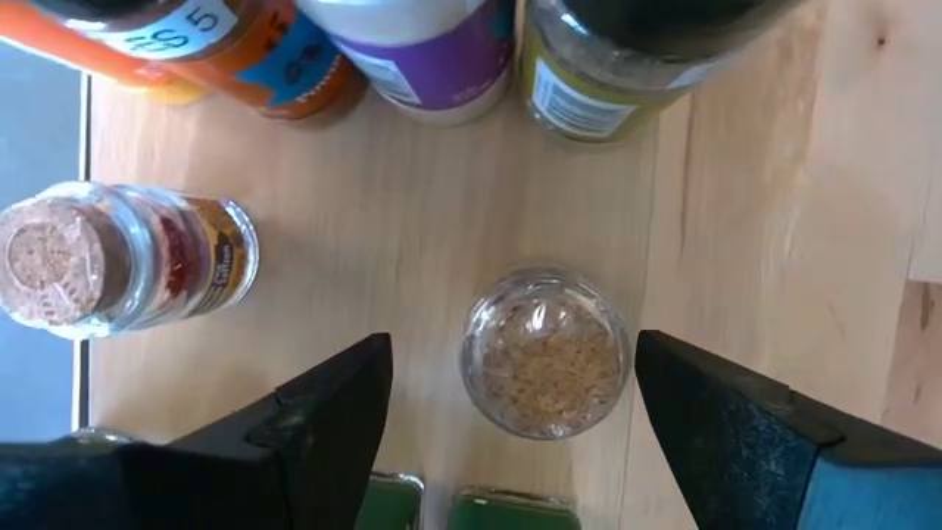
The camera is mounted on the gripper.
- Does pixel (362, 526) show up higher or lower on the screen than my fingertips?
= lower
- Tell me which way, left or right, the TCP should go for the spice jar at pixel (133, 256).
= left
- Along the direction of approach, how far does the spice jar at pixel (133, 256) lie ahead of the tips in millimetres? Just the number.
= 5
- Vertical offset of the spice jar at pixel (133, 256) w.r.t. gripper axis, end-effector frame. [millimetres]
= up 21
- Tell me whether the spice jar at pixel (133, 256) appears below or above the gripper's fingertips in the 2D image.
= above
